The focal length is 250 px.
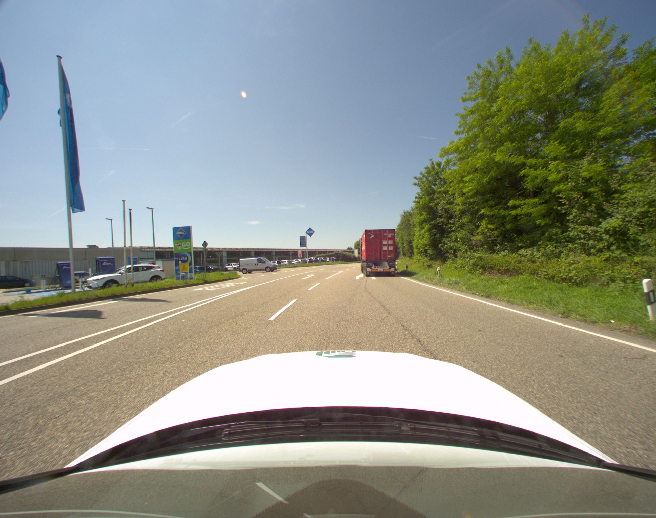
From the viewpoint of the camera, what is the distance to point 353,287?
13.0m

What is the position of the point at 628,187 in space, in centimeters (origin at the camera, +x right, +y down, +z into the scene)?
(1017, -238, 845)

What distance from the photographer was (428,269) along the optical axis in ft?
78.6

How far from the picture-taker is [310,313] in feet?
22.4

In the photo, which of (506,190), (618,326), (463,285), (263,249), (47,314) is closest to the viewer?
(618,326)

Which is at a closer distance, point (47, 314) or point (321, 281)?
point (47, 314)

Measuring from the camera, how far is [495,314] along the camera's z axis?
6436 millimetres

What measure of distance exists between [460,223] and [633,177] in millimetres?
9746

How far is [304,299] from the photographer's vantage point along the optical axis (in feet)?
30.4

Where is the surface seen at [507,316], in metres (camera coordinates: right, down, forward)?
(4.40, 1.47, 6.19)

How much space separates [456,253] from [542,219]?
8118 mm

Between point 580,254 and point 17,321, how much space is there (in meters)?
18.6

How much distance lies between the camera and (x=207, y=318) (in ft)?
21.0

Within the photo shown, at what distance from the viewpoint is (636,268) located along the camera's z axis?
22.3ft

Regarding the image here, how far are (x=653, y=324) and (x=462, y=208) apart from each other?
1511cm

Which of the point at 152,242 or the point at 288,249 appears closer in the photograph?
the point at 152,242

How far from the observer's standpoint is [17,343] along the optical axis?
4.56m

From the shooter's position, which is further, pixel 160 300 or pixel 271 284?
pixel 271 284

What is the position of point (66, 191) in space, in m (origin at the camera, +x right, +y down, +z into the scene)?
(-10.97, -2.70, 10.14)

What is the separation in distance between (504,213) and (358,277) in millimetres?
10682

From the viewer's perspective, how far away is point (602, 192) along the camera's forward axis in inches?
369

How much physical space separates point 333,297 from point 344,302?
1.31m

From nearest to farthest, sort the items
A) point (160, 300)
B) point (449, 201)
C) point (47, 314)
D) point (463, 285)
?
point (47, 314) < point (160, 300) < point (463, 285) < point (449, 201)
